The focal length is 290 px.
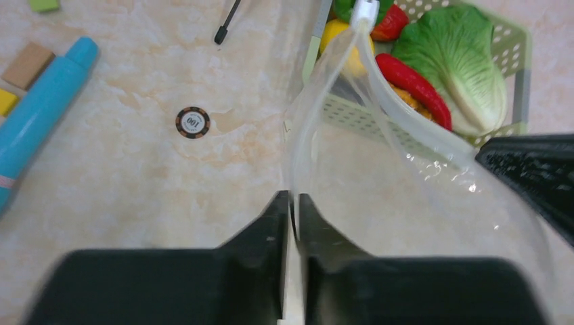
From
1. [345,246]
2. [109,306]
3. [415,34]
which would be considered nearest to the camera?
[109,306]

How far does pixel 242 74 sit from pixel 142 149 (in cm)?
15.4

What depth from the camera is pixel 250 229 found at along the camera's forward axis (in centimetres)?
9.5

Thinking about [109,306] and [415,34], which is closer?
[109,306]

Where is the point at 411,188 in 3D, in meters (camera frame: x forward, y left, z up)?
(0.409, -0.168, -0.036)

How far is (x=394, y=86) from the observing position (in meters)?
0.385

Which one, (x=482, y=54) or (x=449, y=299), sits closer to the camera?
(x=449, y=299)

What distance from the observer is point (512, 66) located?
40.9 cm

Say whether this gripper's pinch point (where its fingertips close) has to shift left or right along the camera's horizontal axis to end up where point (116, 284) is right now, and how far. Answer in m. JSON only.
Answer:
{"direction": "left", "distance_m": 0.019}

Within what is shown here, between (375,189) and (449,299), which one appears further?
(375,189)

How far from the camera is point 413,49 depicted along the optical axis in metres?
0.385

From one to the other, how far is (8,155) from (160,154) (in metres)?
0.132

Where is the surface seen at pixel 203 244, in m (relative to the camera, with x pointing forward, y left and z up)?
(0.330, 0.100, -0.092)

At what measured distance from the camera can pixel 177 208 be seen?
0.330m

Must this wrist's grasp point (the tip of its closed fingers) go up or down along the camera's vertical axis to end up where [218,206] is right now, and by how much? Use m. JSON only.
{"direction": "down", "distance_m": 0.032}

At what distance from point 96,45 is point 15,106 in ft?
0.336

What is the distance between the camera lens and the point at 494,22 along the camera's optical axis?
40.2 cm

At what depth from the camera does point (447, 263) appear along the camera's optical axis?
33 millimetres

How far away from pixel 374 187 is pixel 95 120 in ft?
1.149

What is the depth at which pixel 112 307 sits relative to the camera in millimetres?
30

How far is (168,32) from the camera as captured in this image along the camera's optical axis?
0.366m

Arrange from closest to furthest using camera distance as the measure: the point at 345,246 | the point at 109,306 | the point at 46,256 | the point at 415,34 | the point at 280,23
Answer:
the point at 109,306, the point at 345,246, the point at 46,256, the point at 415,34, the point at 280,23

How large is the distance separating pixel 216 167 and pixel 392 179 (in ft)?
0.772

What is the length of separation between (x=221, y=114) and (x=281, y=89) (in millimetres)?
87

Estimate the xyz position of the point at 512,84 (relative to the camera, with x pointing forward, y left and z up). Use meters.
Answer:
(0.455, -0.347, 0.122)

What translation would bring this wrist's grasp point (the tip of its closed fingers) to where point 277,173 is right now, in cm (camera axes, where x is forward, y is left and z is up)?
(21.7, 1.8, 0.6)

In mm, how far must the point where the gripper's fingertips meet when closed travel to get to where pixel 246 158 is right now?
220
